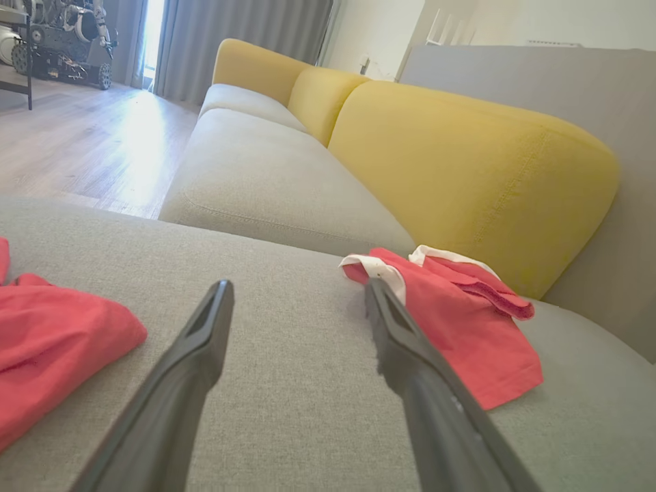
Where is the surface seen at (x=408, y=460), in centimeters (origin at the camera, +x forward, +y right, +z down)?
(22.6, 5.5, 14.7)

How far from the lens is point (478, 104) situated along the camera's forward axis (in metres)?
0.864

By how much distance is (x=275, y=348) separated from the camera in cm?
27.5

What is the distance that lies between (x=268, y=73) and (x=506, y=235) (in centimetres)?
245.0

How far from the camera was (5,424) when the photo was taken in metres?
0.135

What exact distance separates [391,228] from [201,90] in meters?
3.240

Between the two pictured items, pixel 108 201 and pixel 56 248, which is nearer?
pixel 56 248

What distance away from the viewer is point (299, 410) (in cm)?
23.3

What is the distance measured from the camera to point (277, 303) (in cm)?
33.0

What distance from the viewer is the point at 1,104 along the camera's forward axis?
61.85 inches

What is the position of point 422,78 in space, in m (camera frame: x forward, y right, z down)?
(1.641, 0.443, -0.788)

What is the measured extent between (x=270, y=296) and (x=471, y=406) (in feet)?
0.932

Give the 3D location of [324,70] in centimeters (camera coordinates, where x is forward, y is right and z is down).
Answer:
(216.0, -2.7, -111.2)

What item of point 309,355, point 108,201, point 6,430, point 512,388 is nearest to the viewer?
point 6,430

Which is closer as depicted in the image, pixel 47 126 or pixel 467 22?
pixel 47 126

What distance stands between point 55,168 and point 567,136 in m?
1.592

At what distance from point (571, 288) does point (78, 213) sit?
38.91 inches

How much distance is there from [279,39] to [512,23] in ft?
7.911

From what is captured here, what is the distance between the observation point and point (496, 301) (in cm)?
38.1

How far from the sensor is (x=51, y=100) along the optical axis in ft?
6.270

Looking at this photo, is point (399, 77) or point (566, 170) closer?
point (566, 170)

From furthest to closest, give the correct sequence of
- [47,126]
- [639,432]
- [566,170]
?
[47,126] → [566,170] → [639,432]

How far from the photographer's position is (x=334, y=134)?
1.615 m
